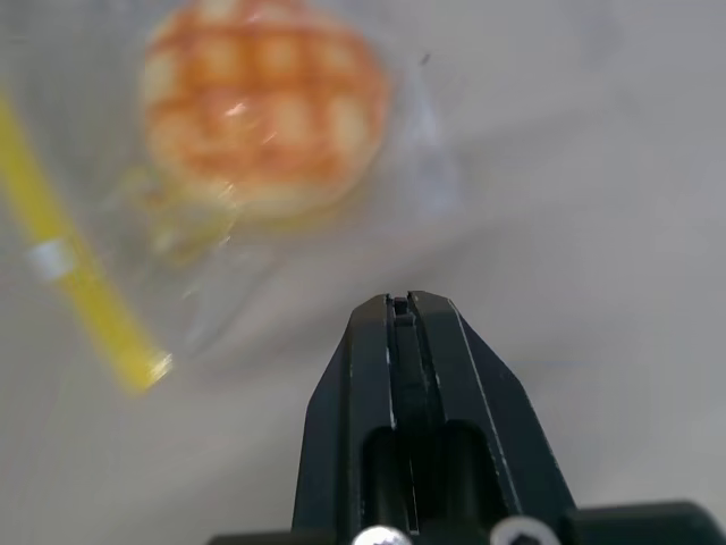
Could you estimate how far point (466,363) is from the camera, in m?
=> 0.067
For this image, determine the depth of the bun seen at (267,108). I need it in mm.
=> 140
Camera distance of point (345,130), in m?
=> 0.151
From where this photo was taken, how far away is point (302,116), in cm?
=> 14.4
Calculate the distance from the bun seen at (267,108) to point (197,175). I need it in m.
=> 0.030
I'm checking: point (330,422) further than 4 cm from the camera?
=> Yes
